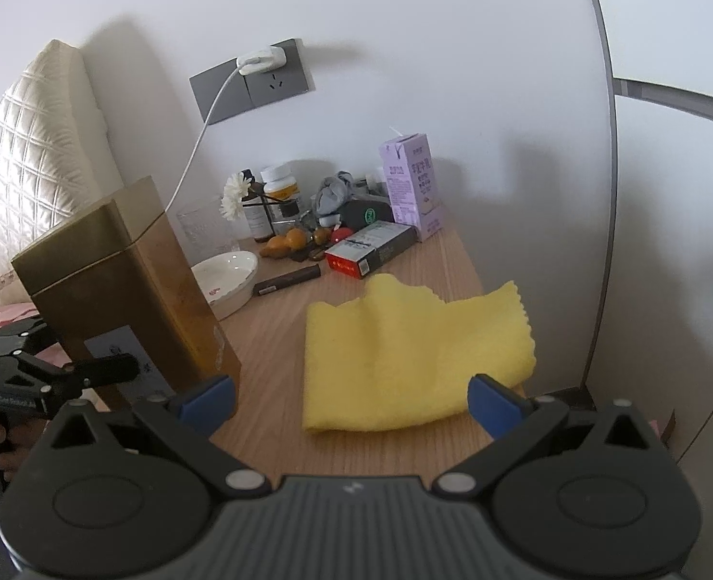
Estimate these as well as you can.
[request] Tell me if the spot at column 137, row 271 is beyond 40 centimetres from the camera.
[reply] no
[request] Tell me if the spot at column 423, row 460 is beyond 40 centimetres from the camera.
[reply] no
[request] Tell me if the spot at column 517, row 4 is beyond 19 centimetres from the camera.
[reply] yes
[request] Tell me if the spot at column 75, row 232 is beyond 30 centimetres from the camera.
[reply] no
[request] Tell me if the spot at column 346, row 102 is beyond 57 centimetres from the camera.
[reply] no
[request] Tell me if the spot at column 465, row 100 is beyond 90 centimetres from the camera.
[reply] no
